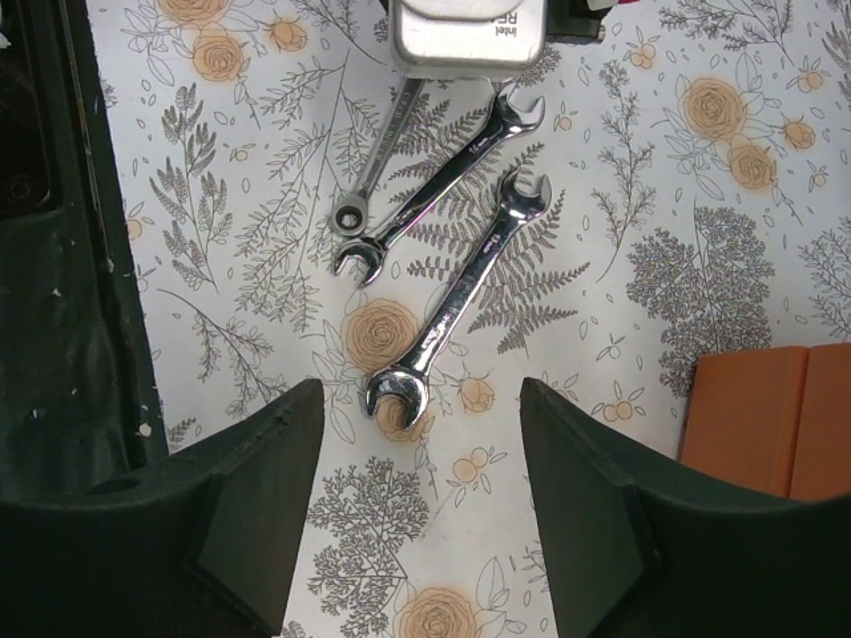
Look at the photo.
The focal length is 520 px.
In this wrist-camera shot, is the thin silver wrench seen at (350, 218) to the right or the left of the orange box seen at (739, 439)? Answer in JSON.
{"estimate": "left"}

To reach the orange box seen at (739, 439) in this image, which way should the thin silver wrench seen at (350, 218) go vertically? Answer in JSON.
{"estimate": "down"}

